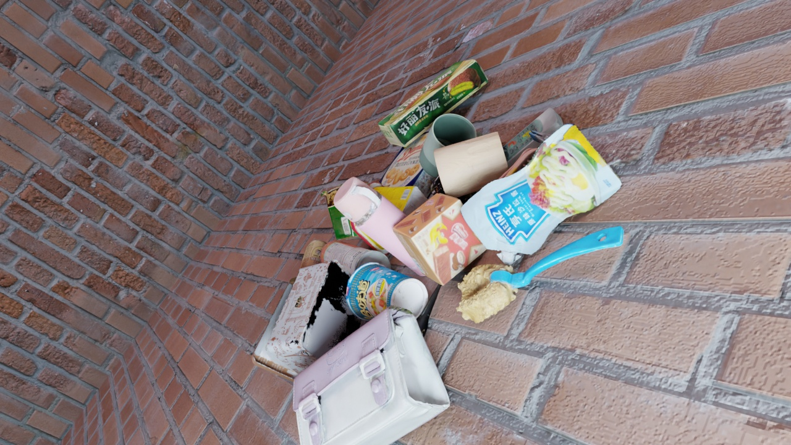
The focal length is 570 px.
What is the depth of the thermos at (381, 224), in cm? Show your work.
Opposite edges: (333, 204), (423, 272)
True size across the view: about 18.0 cm
Apparent size = sqrt((423 - 333)^2 + (272 - 204)^2) = 113 px
Depth = focal length * true size / apparent size = 570 * 18.0 / 113 = 90.8 cm
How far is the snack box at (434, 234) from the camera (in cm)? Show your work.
Opposite edges: (418, 206), (465, 267)
True size across the view: about 11.5 cm
Apparent size = sqrt((465 - 418)^2 + (267 - 206)^2) = 77 px
Depth = focal length * true size / apparent size = 570 * 11.5 / 77 = 85.1 cm
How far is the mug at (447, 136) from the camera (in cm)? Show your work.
Opposite edges: (467, 119), (421, 166)
True size across the view: about 12.3 cm
Apparent size = sqrt((467 - 421)^2 + (166 - 119)^2) = 66 px
Depth = focal length * true size / apparent size = 570 * 12.3 / 66 = 106.2 cm
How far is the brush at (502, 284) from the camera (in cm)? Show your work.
Opposite edges: (461, 315), (621, 226)
True size across the view: about 22.3 cm
Apparent size = sqrt((621 - 461)^2 + (315 - 226)^2) = 183 px
Depth = focal length * true size / apparent size = 570 * 22.3 / 183 = 69.5 cm
